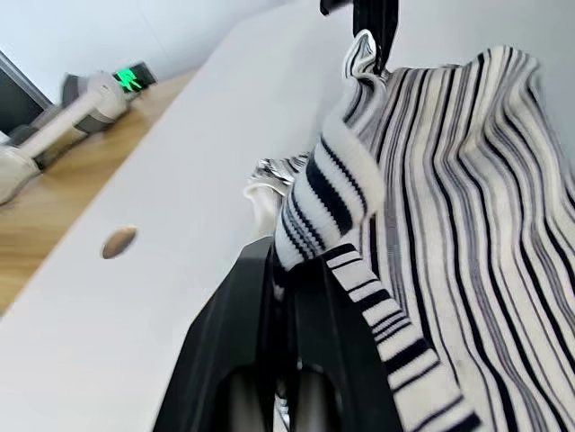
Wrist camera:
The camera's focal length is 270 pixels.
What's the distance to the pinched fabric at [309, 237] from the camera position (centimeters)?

Approx. 6.4 centimeters

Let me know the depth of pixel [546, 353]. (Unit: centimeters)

Approx. 12.3 centimeters

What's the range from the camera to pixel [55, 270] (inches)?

Approx. 12.6 inches

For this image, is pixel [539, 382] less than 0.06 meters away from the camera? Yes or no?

No

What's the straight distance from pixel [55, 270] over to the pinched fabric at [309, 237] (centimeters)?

Approx. 38.2 centimeters

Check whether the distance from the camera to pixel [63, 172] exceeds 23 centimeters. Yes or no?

Yes

